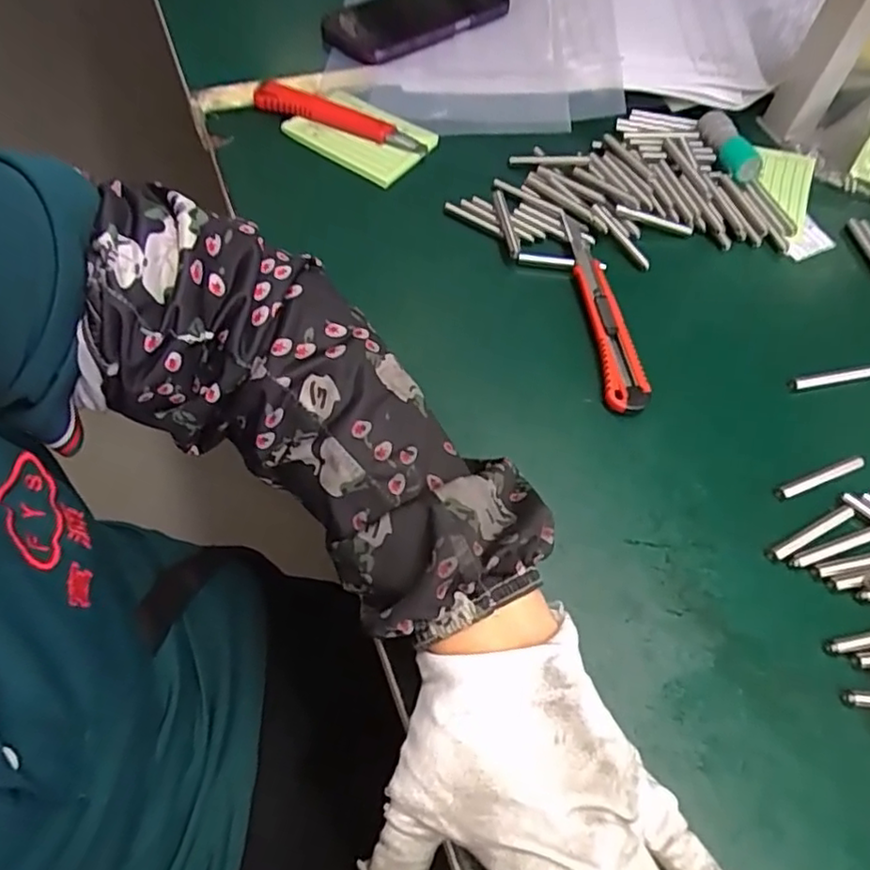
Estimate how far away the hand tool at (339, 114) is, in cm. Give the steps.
Opposite edges: (253, 98), (425, 146)
Actual size parallel to the image plane ~ 13.3 cm
Apparent size = sqrt((425 - 253)**2 + (146 - 98)**2) = 179 px
Focal length ~ 650 px
Distance from the camera = focal length * actual size / apparent size = 650 * 13.3 / 179 = 48.3 cm
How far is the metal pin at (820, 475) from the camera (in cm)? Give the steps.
Opposite edges: (776, 496), (864, 459)
Actual size parallel to the image plane ~ 5.3 cm
Apparent size = sqrt((864 - 776)**2 + (496 - 459)**2) = 95 px
Distance from the camera = focal length * actual size / apparent size = 650 * 5.3 / 95 = 36.3 cm
